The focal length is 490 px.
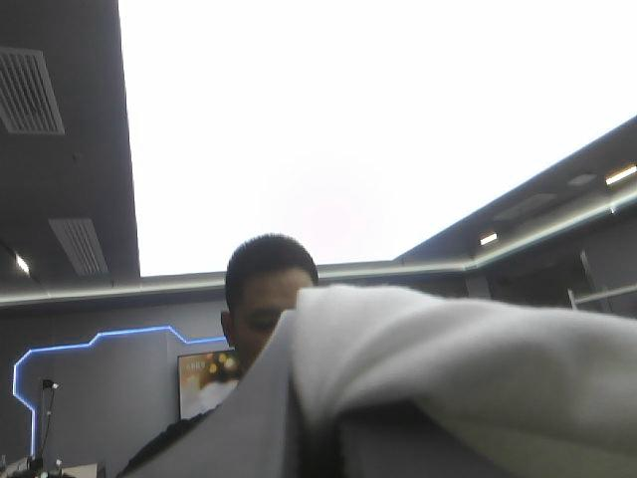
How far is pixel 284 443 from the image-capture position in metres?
0.07

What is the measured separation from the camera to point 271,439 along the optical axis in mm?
67

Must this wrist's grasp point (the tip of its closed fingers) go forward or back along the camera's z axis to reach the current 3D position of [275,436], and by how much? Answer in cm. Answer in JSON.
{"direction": "back", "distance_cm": 5.3}

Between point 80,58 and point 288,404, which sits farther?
point 80,58

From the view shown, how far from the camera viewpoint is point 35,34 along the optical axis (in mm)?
1591

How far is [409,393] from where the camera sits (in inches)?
3.13

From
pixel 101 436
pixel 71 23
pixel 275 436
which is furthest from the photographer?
pixel 101 436

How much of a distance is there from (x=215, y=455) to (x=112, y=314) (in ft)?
13.64

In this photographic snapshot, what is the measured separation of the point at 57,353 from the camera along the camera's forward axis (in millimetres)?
3637

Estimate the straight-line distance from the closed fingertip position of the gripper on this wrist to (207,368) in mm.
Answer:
3953

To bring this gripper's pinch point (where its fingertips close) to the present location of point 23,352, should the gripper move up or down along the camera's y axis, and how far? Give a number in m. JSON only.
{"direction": "down", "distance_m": 0.967}

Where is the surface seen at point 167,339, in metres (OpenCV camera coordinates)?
(-1.136, 0.966, 3.831)

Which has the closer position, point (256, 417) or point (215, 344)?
point (256, 417)

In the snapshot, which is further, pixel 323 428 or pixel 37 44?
pixel 37 44

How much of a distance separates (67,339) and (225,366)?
118.7cm

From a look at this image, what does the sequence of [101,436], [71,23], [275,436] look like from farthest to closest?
1. [101,436]
2. [71,23]
3. [275,436]

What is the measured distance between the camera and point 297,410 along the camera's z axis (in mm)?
76

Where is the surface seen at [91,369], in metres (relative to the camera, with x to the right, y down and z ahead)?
(-1.628, 1.135, 3.624)

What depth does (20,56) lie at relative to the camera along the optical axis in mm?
1670

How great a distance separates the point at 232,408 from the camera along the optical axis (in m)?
0.08

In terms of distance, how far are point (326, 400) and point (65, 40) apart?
1844 mm

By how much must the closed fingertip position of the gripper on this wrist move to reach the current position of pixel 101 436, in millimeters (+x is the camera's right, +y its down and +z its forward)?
(-1483, 1513, 3334)

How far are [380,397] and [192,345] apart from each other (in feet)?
13.20

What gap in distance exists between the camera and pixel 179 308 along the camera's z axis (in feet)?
13.02

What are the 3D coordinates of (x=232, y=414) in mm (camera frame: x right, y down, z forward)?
(-12, 30, 74)

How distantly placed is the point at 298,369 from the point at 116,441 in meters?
3.96
